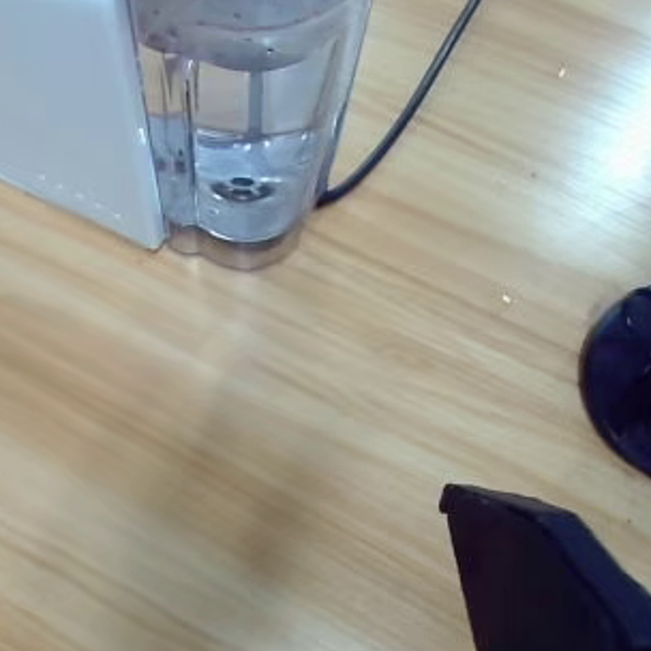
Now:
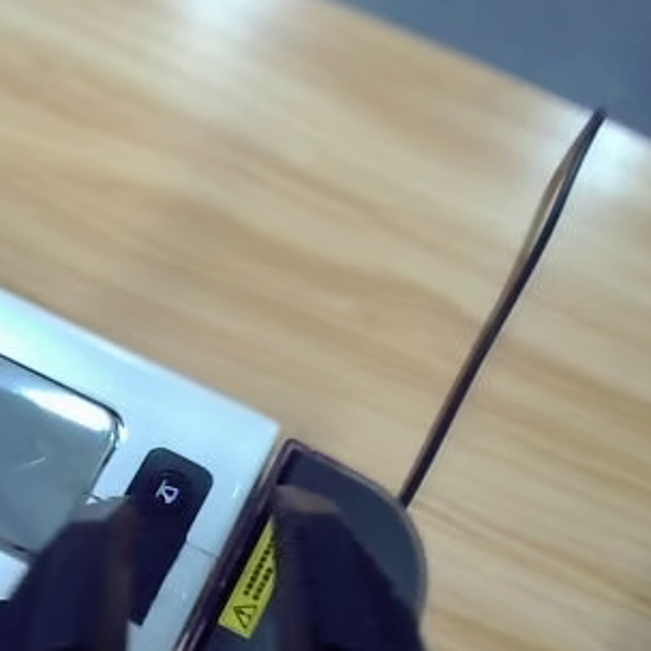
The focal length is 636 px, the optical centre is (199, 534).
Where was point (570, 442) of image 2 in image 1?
[583, 71]
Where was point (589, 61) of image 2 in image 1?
hidden
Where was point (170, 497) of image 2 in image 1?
out of view
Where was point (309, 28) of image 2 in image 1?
out of view
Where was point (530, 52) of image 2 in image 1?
hidden
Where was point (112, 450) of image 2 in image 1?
out of view
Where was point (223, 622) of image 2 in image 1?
out of view
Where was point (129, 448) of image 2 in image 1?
out of view
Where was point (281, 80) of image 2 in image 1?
out of view
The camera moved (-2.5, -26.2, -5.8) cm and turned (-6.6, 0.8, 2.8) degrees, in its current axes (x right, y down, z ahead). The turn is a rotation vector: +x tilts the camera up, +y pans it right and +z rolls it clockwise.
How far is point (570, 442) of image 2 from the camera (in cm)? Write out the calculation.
Match in image 1: (583, 71)
Lens distortion: too large to triangulate
Depth: about 38.8 cm
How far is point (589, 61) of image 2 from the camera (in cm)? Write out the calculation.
Match in image 1: hidden, so can't triangulate
Depth: about 116.1 cm
